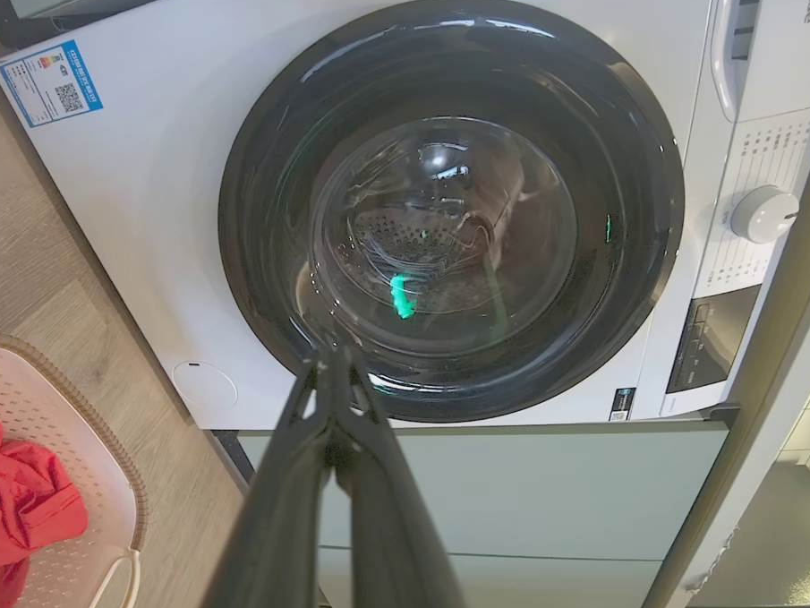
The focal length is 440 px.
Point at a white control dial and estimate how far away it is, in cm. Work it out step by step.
Location: (765, 210)
Endpoints: (752, 240), (776, 188)
Span in the image = sqrt((776 - 752)**2 + (240 - 188)**2) = 57 px
Actual span ~ 5.5 cm
Distance from the camera = focal length * actual span / span in the image = 440 * 5.5 / 57 = 42.5 cm
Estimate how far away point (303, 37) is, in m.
0.39
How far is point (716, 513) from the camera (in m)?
0.71
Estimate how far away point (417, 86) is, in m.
0.39
